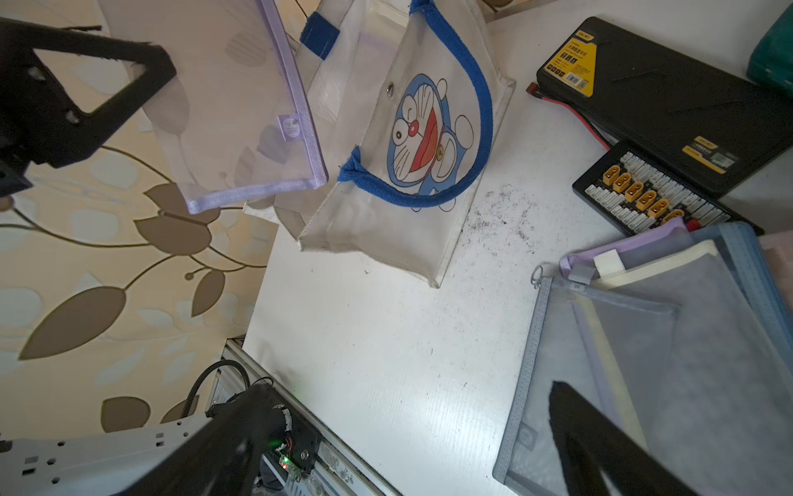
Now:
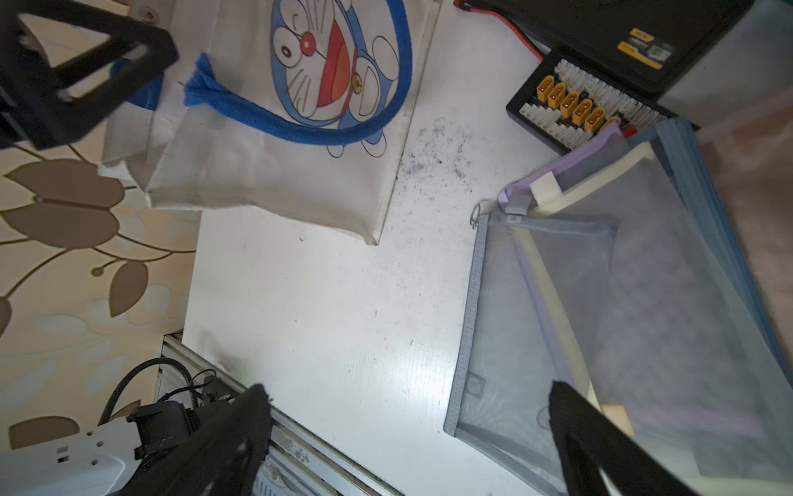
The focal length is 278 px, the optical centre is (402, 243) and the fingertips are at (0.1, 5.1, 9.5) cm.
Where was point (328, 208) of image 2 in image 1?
[402, 252]
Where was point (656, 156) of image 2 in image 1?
[720, 253]
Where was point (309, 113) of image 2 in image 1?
[402, 177]
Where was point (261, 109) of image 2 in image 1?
[382, 181]
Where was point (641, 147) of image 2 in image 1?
[705, 243]
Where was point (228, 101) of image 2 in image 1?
[365, 179]
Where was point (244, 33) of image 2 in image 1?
[381, 128]
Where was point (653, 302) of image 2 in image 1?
[716, 385]
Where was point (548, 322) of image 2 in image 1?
[605, 386]
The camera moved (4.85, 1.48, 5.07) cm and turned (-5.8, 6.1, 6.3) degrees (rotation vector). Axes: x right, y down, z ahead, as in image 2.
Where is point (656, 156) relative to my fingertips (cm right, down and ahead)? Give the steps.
Same point in image 1: (720, 253)
Lens distortion: small, but non-square pixels can throw off triangulation
Depth ~ 20.2 cm
Right of the camera ~ 18.5 cm
Down from the camera ~ -5.9 cm
From the fingertips = (right, down, depth) - fingertips = (18.5, -5.9, 20.2) - (0.1, 5.1, 9.5) = (18.4, -11.0, 10.7) cm
Between the fingers? no
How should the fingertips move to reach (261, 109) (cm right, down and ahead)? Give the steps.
Same point in image 1: (382, 181)
Lens distortion: small
With the camera's turn undone = (382, 181) rotated by (5.8, -6.1, -6.3) degrees = (342, 154)
Disparity in x = 342 - 261 = 81 px
Pixels from centre = 342 - 402 = -60 px
Depth = (focal length * move right - pixels from centre * move ahead) / disparity = (278 * 4.85 - (-60) * 5.07) / 81 = (1348.3 - (-304.2)) / 81 = 1652.5 / 81 = 20.4 cm
Right of the camera ~ -10.4 cm
Down from the camera ~ -9.2 cm
From the fingertips = (right, down, depth) - fingertips = (-10.4, -9.2, 20.4) - (0.1, 5.1, 9.5) = (-10.5, -14.3, 10.9) cm
Between the fingers? no
